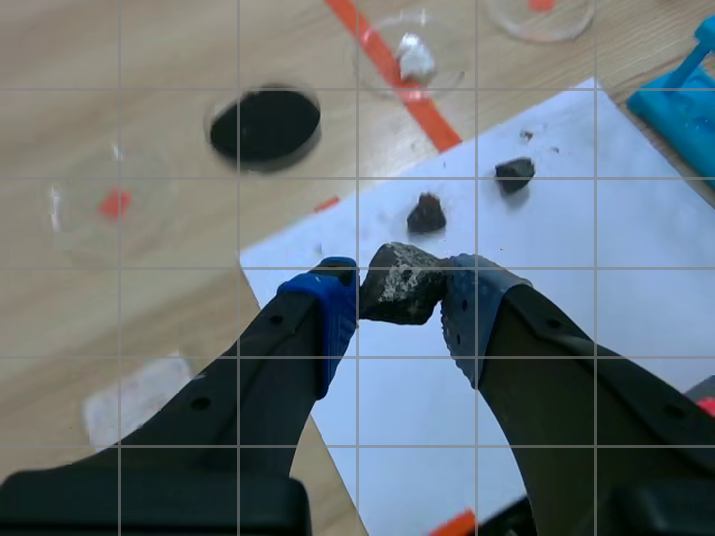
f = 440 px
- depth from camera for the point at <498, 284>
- 4.3 inches
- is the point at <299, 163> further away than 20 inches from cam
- nope
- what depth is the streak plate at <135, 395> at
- 9.7 inches
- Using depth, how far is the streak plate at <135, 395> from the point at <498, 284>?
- 8.7 inches
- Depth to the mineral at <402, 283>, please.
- 4.9 inches
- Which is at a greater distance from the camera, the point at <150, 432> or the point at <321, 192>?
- the point at <321, 192>
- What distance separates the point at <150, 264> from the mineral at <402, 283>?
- 8.9 inches
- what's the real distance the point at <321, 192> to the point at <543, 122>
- 6.8 inches
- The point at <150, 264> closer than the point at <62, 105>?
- yep
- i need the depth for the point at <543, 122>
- 12.8 inches
